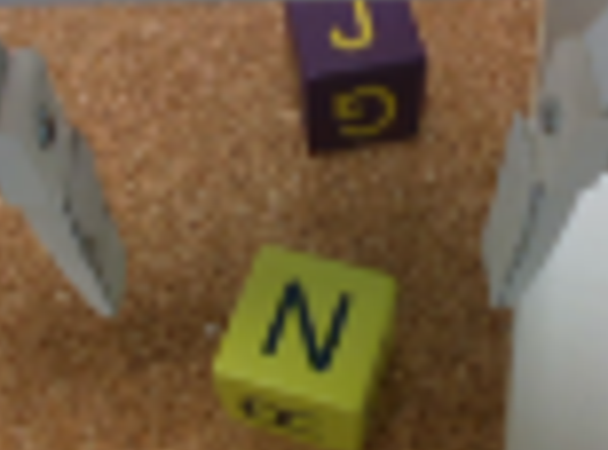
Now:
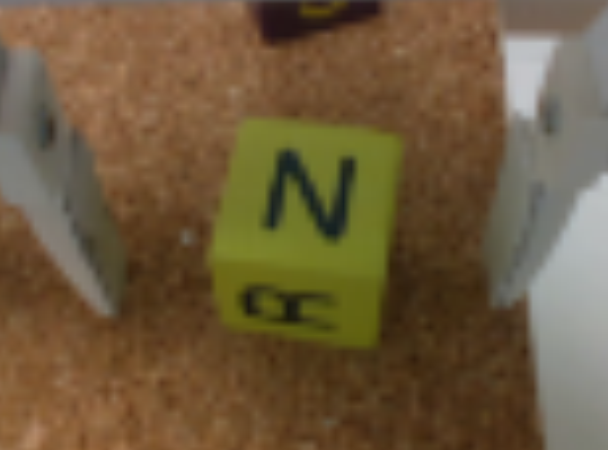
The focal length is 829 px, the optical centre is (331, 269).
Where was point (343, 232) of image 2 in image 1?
[329, 366]
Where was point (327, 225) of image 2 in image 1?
[317, 357]
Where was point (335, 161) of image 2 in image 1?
[335, 296]
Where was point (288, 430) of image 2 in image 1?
out of view
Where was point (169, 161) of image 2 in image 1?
[207, 257]
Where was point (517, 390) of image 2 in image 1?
out of view
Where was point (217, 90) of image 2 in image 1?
[259, 194]
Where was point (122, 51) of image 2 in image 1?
[183, 147]
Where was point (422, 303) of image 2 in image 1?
[408, 420]
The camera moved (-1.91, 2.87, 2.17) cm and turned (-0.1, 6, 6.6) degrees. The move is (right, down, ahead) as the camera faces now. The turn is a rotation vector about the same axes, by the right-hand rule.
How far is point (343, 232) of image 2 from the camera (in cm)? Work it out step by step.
In image 1: (329, 366)
Lens distortion: small
Corrected for the turn = (329, 366) rotated by (0.1, -6, -6.6) degrees = (253, 370)
Parallax in y = 370 - 232 = 138 px
Pixels from centre = 370 - 269 = 101 px
Depth = (focal length * move down - pixels from centre * move ahead) / parallax = (829 * 2.87 - 101 * 2.17) / 138 = (2379.23 - 219.17) / 138 = 2160.06 / 138 = 15.7 cm
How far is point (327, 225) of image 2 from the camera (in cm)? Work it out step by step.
In image 1: (317, 357)
Lens distortion: small
Corrected for the turn = (317, 357) rotated by (0.1, -6, -6.6) degrees = (240, 362)
Parallax in y = 362 - 225 = 137 px
Pixels from centre = 362 - 269 = 93 px
Depth = (focal length * move down - pixels from centre * move ahead) / parallax = (829 * 2.87 - 93 * 2.17) / 137 = (2379.23 - 201.81) / 137 = 2177.42 / 137 = 15.9 cm
